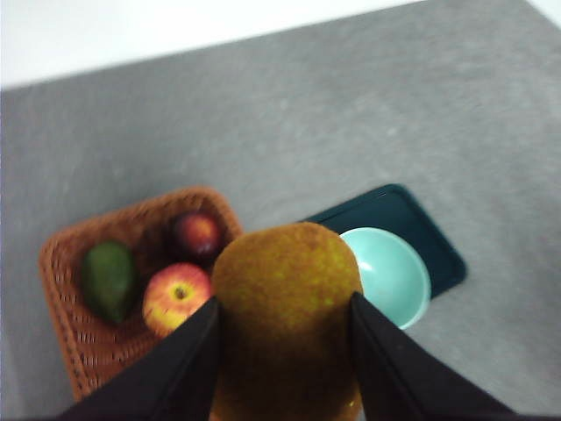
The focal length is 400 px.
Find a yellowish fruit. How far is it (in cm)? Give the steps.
Location: (287, 307)
Opposite edges: (223, 321), (346, 321)
Size in pixels = 346 - 223 = 123 px
Real size ≈ 3.5 cm
Depth = focal length · real size / size in pixels = 400 · 3.5 / 123 = 11.4 cm
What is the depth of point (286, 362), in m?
0.108
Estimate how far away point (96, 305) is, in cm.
39.2
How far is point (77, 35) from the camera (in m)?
0.552
